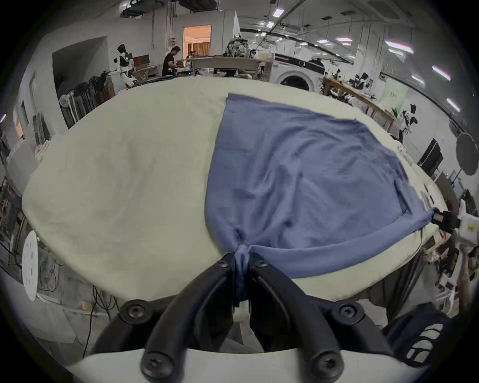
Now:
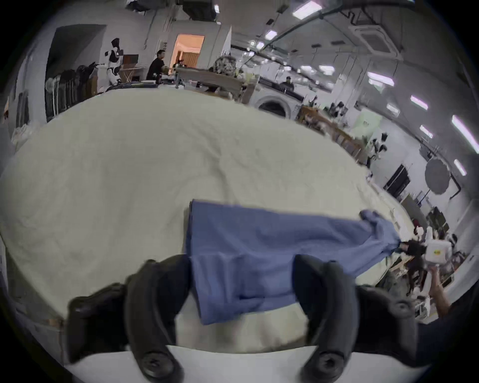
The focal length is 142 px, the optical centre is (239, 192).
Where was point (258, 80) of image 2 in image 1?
[274, 57]
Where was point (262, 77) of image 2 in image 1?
[278, 54]
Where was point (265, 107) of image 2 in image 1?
[287, 83]
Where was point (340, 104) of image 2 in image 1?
[365, 75]
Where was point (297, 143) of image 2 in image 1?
[320, 111]
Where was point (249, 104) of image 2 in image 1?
[270, 81]
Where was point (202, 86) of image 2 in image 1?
[220, 72]
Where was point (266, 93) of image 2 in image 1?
[285, 69]
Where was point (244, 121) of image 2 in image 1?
[262, 94]
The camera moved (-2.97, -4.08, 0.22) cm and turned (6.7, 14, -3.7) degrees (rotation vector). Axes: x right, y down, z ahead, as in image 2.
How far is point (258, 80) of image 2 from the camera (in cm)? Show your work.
Same point in image 1: (274, 57)
Lens distortion: too large to triangulate
Depth ≈ 117.3 cm
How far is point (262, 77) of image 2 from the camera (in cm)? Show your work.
Same point in image 1: (278, 54)
Lens distortion: too large to triangulate
Depth ≈ 114.6 cm
